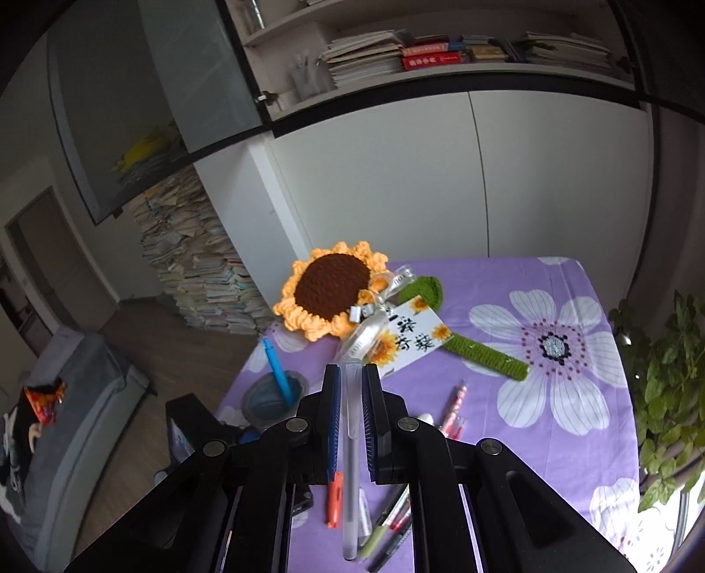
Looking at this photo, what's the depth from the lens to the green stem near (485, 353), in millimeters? Around 300 mm.
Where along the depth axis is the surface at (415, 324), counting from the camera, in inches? Estimated at 14.1 in.
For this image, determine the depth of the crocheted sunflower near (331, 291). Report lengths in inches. The crocheted sunflower near (331, 291) sits about 16.4 in away.
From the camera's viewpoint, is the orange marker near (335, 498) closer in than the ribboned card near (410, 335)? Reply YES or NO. YES
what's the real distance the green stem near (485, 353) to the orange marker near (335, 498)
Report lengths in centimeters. Approximately 24.0 cm.
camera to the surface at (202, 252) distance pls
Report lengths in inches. Roughly 42.3 in from the viewpoint.
